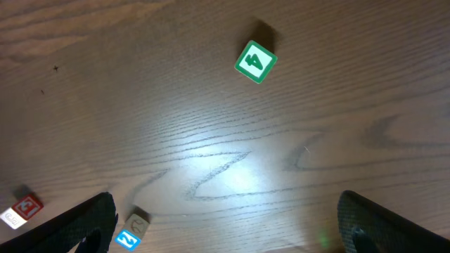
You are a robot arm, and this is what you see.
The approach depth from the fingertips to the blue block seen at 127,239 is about 14.5 centimetres.
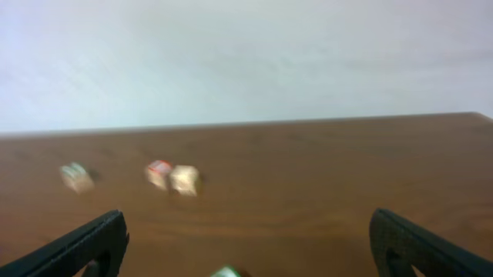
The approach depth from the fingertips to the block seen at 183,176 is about 26.2 centimetres.
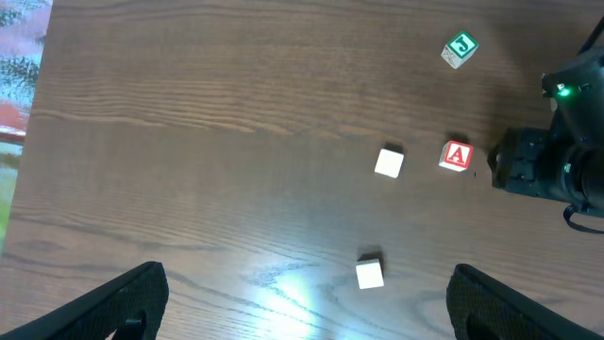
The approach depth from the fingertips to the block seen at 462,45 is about 36.0 centimetres.
